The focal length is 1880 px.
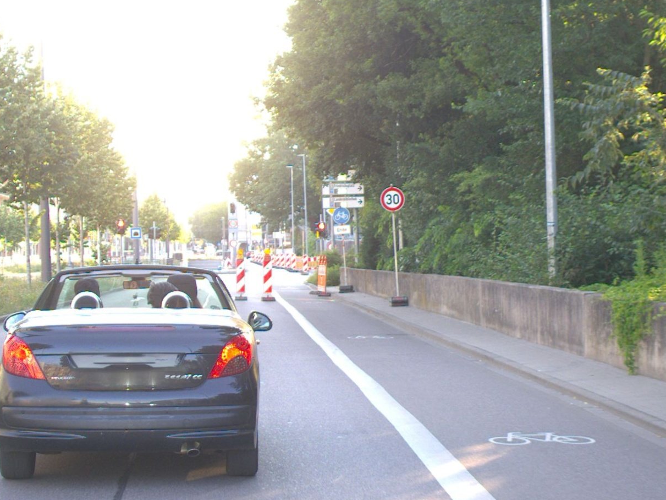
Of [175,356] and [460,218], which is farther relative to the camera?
[460,218]

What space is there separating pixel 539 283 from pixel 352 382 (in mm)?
10185

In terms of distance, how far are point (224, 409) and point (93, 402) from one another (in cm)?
79

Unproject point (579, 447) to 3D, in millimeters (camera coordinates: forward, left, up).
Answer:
(14047, -1834, -1458)

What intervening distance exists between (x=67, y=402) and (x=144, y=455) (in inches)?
22.4

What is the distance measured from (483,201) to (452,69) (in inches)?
194

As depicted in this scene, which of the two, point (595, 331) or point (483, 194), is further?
point (483, 194)

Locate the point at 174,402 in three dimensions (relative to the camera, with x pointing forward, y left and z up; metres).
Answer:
(11.32, 0.95, -0.91)

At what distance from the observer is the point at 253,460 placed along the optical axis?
1147 centimetres

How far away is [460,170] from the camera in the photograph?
42.6m

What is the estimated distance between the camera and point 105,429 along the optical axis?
36.9 feet

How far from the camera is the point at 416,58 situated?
165 ft

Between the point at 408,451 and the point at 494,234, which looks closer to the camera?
the point at 408,451

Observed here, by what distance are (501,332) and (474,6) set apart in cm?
698

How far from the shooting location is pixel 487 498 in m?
11.3

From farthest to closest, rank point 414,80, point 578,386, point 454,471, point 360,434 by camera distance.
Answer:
1. point 414,80
2. point 578,386
3. point 360,434
4. point 454,471

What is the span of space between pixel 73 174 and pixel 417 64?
12439 mm

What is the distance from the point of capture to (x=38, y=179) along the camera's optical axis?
57.5m

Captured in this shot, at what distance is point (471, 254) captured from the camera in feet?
130

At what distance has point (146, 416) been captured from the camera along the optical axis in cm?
1122

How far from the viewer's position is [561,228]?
100 ft

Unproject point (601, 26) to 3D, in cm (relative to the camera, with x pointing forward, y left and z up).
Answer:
(3005, -427, 353)

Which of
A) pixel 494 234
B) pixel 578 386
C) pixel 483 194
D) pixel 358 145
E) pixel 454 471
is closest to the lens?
pixel 454 471
